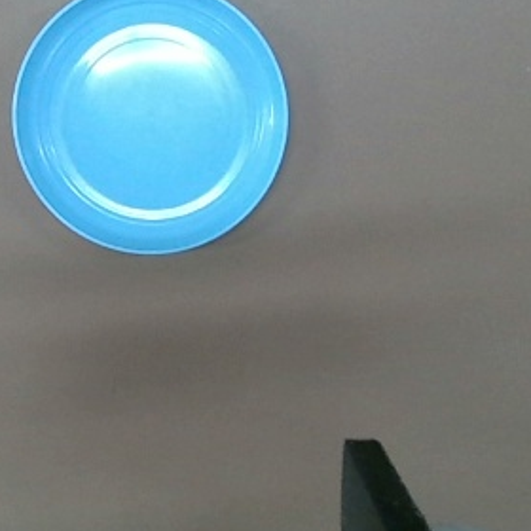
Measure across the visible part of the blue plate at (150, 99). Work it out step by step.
Actual size ≈ 19.6 cm
Opposite edges: (14, 116), (287, 116)
Size in the image = 287 - 14 = 273 px
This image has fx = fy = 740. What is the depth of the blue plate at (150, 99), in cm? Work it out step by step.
Distance from the camera = focal length × actual size / size in the image = 740 × 19.6 / 273 = 53.1 cm
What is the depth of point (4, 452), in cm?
58.5
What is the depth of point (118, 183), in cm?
54.9
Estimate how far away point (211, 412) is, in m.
0.574
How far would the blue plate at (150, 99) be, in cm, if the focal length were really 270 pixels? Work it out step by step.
Distance from the camera = focal length × actual size / size in the image = 270 × 19.6 / 273 = 19.4 cm
